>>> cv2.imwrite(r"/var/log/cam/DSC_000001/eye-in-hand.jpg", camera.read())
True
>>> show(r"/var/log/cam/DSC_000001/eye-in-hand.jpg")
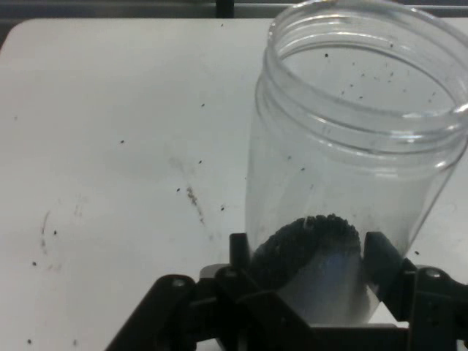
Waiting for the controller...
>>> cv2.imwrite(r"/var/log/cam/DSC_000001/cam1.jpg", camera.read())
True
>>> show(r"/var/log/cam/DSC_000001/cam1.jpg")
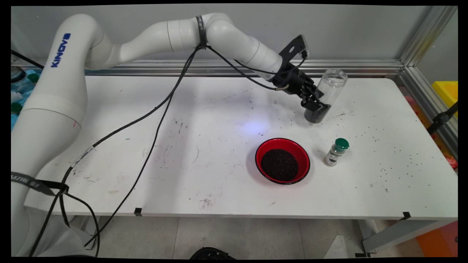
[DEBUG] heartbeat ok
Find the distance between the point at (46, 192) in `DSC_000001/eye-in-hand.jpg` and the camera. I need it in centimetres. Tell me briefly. 37.0cm from the camera.
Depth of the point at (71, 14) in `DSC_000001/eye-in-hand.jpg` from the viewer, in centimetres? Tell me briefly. 68.0cm, roughly.
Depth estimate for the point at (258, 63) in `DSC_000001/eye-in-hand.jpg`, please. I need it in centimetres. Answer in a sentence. The depth is 48.8cm.
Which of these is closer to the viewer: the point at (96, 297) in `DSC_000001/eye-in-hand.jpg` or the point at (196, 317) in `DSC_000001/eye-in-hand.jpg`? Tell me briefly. The point at (196, 317) in `DSC_000001/eye-in-hand.jpg`, it seems.
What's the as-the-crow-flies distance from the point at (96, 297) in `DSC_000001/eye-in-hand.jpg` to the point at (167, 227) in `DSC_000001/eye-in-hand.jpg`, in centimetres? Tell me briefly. Roughly 7.2cm.
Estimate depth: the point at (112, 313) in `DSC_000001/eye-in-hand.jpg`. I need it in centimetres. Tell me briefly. Roughly 30.3cm from the viewpoint.
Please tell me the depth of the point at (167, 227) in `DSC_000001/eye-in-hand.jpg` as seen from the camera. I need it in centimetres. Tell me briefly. Roughly 34.9cm from the viewpoint.
